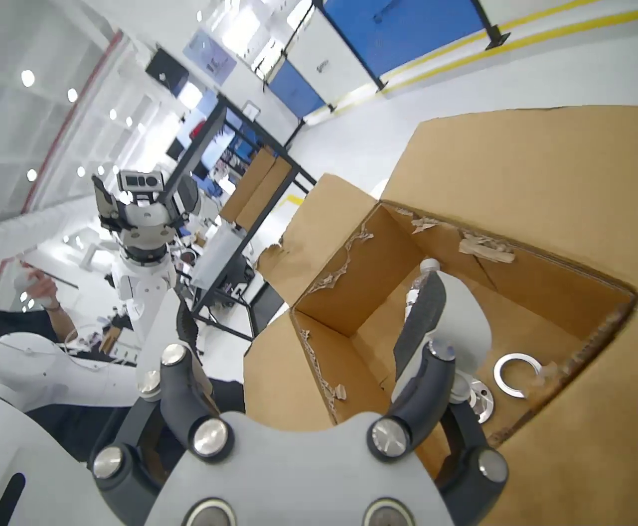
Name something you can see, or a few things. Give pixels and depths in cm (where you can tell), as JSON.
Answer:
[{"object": "bottle", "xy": [428, 266]}, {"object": "box", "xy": [498, 164], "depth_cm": 21.4}]

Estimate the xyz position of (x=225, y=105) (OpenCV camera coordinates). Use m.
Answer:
(-0.291, -0.540, 0.767)

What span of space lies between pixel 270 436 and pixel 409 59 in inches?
120.66

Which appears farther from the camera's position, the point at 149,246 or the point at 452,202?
the point at 149,246

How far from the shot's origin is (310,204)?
43.9 centimetres

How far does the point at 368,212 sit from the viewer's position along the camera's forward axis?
0.375 meters

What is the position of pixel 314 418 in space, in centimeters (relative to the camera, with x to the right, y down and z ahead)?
(0.2, 16.1, 26.3)

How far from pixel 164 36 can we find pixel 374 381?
4.514 meters

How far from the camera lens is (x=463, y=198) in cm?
23.6

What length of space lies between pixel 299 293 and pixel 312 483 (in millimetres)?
354

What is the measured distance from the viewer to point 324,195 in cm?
42.9

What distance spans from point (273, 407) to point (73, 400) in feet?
1.400

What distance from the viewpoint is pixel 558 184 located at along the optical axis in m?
0.167

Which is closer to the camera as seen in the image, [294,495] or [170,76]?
[294,495]

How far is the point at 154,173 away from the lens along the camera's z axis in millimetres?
401

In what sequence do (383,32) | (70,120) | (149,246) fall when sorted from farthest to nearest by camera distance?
(70,120) → (383,32) → (149,246)

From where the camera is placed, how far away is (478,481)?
6.7 centimetres

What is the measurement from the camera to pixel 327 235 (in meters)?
0.407
